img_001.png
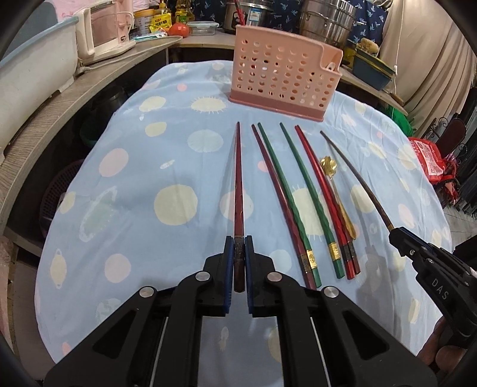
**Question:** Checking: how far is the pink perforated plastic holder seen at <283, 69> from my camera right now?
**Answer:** about 237 mm

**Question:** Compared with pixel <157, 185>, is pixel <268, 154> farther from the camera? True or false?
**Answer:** true

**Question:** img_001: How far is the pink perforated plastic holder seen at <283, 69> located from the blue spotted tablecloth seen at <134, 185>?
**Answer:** about 273 mm

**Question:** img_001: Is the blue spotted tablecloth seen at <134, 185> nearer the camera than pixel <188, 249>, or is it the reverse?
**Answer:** pixel <188, 249>

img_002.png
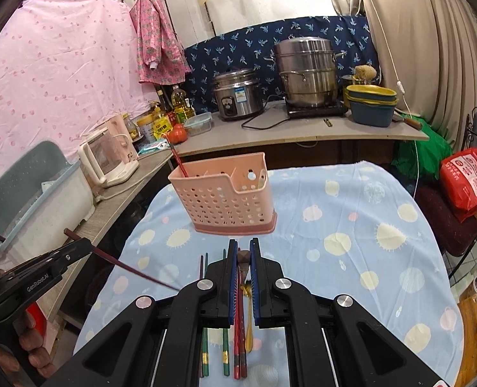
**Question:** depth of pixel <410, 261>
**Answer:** about 224 mm

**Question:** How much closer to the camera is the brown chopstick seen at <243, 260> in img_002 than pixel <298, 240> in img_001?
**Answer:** 55 mm

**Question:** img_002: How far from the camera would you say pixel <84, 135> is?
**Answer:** about 700 mm

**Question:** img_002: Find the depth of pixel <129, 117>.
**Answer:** about 1014 mm

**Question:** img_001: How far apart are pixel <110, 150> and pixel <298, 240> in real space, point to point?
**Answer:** about 271 mm

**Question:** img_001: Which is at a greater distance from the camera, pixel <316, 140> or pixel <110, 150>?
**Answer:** pixel <316, 140>

